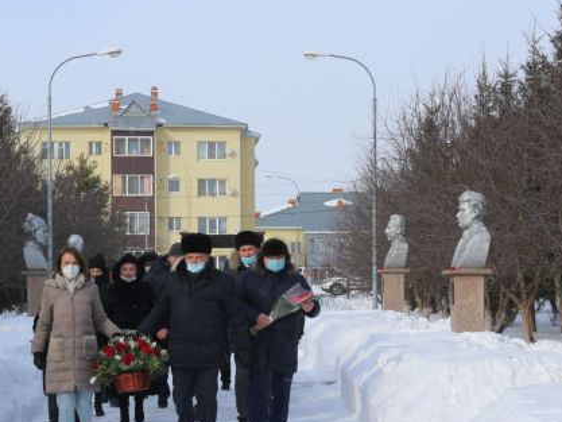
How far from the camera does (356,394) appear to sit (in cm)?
1401

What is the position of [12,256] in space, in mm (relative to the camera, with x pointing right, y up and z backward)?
(-8326, -1423, -37729)

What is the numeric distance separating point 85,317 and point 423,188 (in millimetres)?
21033

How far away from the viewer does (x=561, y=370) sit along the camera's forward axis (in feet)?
37.8

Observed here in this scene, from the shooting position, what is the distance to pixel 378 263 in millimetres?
39998

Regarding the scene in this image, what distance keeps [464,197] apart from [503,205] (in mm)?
6083

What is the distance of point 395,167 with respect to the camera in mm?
38020

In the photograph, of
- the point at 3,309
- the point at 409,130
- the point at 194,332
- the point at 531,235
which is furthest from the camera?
the point at 3,309

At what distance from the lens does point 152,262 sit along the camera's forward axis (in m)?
19.0

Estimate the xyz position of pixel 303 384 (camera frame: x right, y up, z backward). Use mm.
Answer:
(349, -2649, -18591)

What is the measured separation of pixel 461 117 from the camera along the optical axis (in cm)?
3114

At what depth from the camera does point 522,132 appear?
25043 mm

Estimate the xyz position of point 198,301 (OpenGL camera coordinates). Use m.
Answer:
(-0.75, -0.82, -11.05)

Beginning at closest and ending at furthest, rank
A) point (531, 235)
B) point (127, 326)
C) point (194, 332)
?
point (194, 332), point (127, 326), point (531, 235)

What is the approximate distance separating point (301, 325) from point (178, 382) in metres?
1.46

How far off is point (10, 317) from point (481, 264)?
1783 centimetres

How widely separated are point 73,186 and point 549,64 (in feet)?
99.6

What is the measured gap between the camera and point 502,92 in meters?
31.5

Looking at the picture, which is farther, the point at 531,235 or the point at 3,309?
the point at 3,309

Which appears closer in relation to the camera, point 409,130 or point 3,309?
point 409,130

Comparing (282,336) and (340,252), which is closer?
(282,336)

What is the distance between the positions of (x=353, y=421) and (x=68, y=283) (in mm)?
4134

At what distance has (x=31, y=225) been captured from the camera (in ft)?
105
